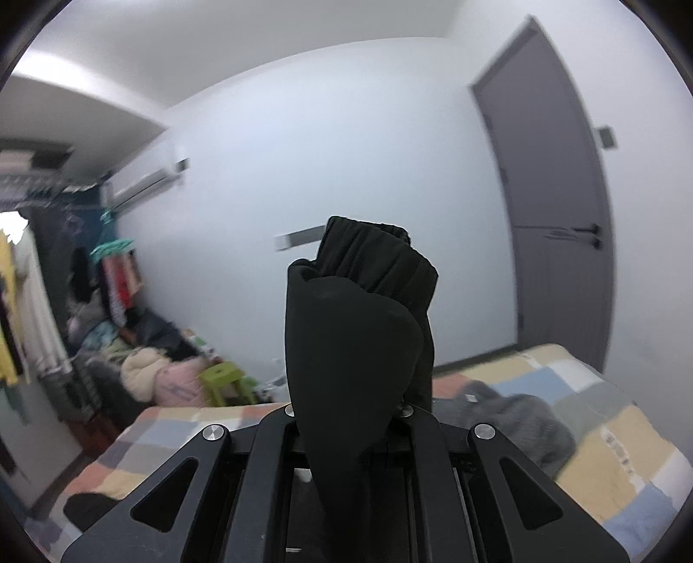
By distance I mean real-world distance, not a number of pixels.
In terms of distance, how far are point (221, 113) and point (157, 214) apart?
88.0cm

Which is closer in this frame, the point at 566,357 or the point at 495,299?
the point at 566,357

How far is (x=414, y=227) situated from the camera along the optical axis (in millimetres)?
1567

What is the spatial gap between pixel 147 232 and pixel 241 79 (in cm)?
134.9

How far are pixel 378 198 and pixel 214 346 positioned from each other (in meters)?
1.536

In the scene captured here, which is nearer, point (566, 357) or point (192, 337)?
point (566, 357)

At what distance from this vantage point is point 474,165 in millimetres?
1456

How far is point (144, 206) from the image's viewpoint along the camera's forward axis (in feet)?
5.142

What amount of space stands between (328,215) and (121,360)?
1.767 metres

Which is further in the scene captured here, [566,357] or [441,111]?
[441,111]

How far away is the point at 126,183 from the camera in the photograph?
1.365 meters

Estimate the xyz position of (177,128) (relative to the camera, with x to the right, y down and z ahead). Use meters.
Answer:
(-1.256, -1.211, 1.441)

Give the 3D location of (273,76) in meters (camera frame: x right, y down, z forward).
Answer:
(-0.488, -1.473, 1.360)

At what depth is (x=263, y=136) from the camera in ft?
4.813

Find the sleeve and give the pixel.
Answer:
[360,329]

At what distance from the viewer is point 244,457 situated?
62mm

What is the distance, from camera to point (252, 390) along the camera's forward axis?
1.739 metres

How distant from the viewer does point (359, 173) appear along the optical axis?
150.9cm
